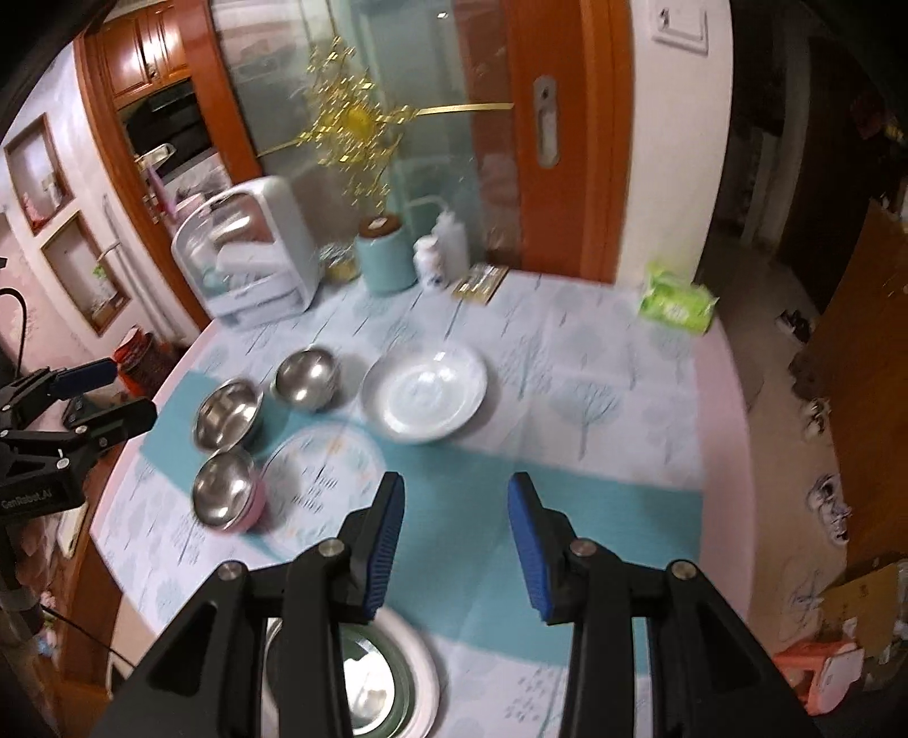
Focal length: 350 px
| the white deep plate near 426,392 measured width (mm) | 185 |
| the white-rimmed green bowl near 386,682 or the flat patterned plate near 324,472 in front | white-rimmed green bowl |
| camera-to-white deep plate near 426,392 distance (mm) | 500 |
